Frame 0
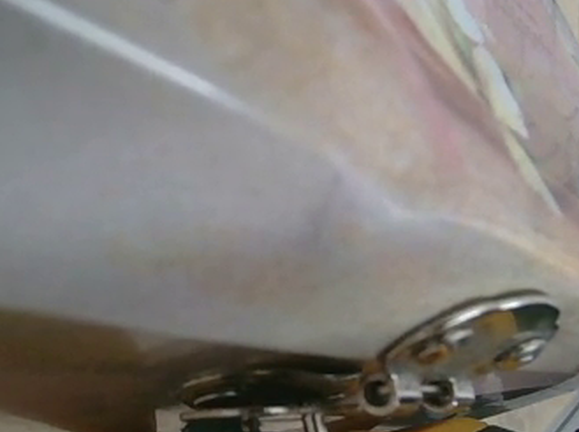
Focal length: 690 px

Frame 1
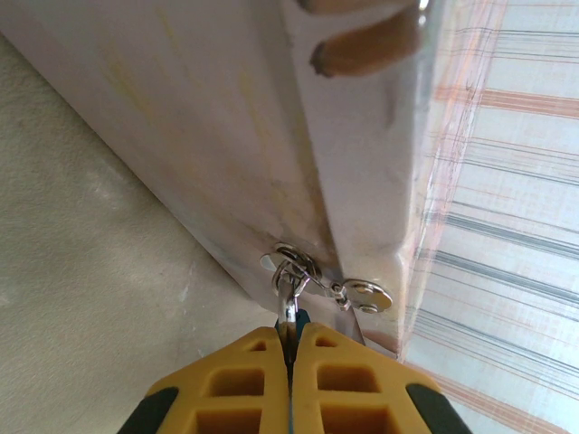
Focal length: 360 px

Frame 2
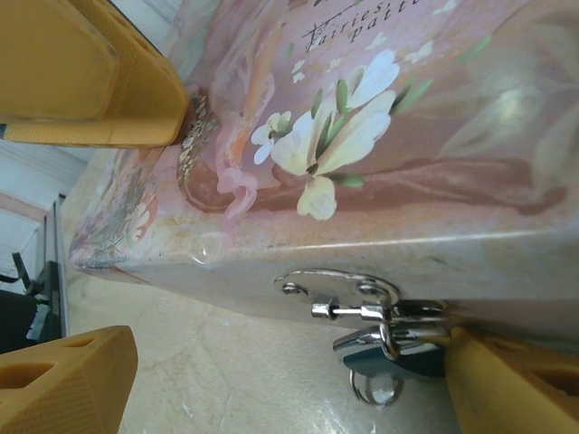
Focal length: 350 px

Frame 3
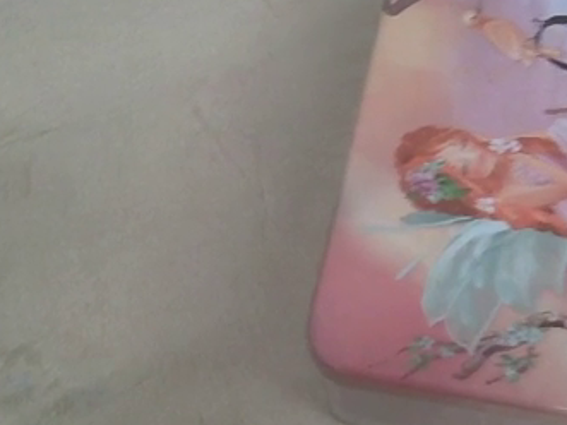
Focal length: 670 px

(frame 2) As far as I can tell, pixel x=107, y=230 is 11.0 cm from the camera.
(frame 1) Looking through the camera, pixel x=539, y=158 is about 59.3 cm away.
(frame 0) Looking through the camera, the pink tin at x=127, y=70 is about 3.8 cm away.
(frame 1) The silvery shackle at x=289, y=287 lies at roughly 9.1 cm from the camera.
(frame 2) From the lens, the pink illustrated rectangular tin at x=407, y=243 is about 4.5 cm away.
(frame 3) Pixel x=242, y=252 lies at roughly 29.9 cm from the camera.
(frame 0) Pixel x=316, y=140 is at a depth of 4.6 cm.
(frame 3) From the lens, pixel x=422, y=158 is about 21.3 cm away.
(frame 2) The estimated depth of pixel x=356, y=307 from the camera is 7.1 cm.
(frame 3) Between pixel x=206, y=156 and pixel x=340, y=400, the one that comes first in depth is pixel x=340, y=400.
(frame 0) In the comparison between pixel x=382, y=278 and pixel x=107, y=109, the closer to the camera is pixel x=107, y=109.
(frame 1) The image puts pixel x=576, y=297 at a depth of 56.2 cm.
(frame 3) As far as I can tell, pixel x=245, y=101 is 33.9 cm from the camera.
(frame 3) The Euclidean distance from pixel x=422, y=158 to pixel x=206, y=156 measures 13.7 cm.
